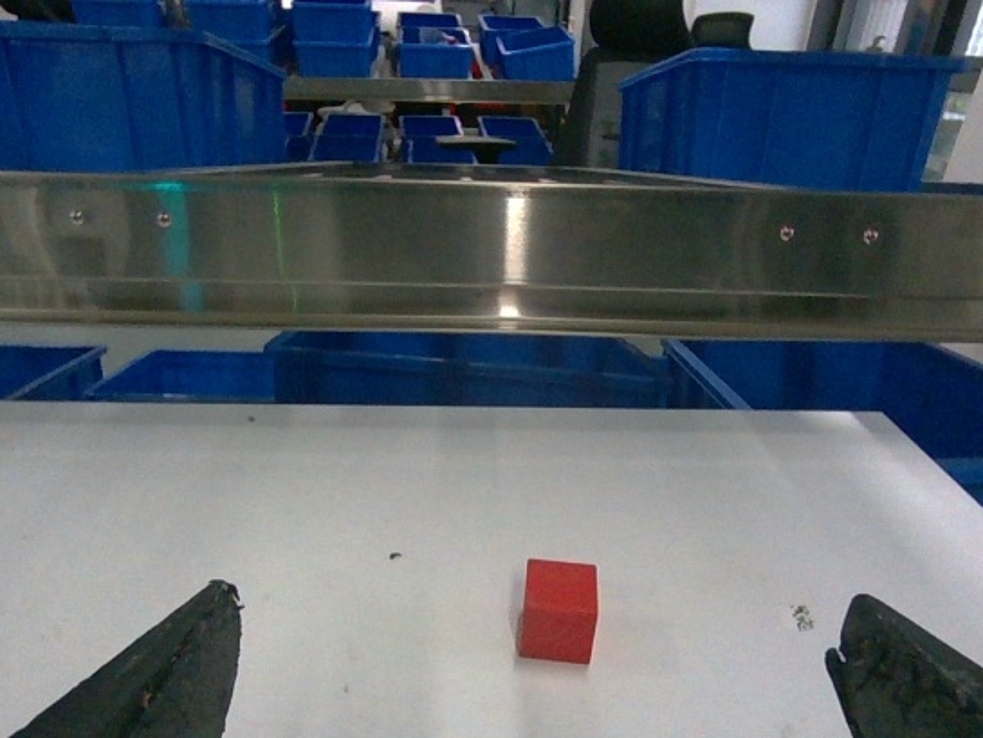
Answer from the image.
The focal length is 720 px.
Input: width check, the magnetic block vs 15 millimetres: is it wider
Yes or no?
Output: yes
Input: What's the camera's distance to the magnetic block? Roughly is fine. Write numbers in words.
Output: three hundred twenty-nine millimetres
